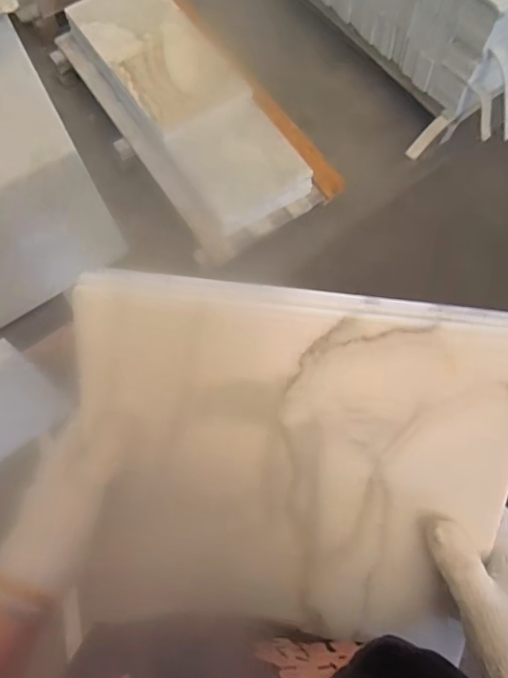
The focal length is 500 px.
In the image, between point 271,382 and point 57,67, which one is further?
point 57,67

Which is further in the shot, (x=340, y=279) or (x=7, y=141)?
(x=340, y=279)

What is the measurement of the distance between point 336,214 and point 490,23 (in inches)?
36.68

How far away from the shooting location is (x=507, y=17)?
1.299 m

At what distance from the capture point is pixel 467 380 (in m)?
0.320

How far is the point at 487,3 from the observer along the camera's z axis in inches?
49.58

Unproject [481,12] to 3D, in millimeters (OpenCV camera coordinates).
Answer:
(586, -842, 1285)

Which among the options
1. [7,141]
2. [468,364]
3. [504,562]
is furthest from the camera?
[7,141]

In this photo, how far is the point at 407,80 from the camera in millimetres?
1606

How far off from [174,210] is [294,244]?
78.4cm

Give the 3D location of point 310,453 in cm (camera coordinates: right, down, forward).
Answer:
(4.0, 8.1, 35.8)

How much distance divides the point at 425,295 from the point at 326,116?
2.829 ft

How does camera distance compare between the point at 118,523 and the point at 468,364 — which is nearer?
the point at 468,364

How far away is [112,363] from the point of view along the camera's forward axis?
353 mm

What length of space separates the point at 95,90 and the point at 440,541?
65.64 inches

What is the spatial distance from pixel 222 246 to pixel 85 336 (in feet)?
3.850

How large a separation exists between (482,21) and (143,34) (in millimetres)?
974

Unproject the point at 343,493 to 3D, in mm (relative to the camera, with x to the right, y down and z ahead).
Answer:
(65, 112, 368)

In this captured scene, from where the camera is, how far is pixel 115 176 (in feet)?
5.455

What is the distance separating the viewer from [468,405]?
32.7 centimetres

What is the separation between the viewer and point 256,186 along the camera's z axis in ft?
4.728

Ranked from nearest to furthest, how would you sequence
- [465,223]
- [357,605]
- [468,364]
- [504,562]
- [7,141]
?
[468,364]
[504,562]
[357,605]
[7,141]
[465,223]

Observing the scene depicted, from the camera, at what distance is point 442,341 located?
31.3 centimetres
